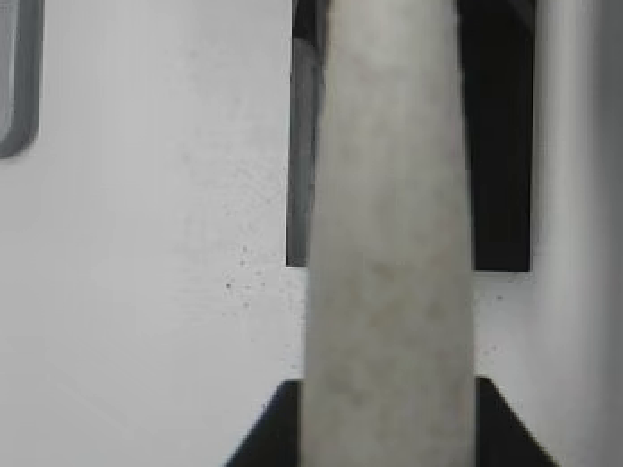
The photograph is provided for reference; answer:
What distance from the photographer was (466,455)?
0.308 ft

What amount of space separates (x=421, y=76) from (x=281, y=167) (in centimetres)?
19.8

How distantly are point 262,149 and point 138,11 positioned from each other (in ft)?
0.203

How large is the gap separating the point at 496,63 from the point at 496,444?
19.9 cm

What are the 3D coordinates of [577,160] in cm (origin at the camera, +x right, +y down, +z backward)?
(8.5, -2.4, -27.5)

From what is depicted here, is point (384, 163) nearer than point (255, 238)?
Yes

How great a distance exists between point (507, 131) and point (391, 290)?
19.4cm

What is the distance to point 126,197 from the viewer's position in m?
0.302

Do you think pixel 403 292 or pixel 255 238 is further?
pixel 255 238

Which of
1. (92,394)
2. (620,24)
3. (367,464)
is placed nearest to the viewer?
(367,464)

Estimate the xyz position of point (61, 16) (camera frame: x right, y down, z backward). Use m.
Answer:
(-0.083, -0.072, -0.308)

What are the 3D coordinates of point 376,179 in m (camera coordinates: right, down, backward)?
(0.007, -0.006, -0.094)

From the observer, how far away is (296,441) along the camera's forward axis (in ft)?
0.319

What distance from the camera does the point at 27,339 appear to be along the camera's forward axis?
30.6 cm

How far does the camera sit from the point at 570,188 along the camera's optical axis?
0.903 feet

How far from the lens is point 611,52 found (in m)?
0.274

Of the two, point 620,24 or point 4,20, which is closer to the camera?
point 620,24

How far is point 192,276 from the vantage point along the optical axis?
0.973 feet

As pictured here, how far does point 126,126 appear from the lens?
0.993ft

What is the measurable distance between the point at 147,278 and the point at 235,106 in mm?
64

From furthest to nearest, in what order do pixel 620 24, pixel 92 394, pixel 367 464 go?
1. pixel 92 394
2. pixel 620 24
3. pixel 367 464

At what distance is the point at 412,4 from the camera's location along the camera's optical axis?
0.316 ft
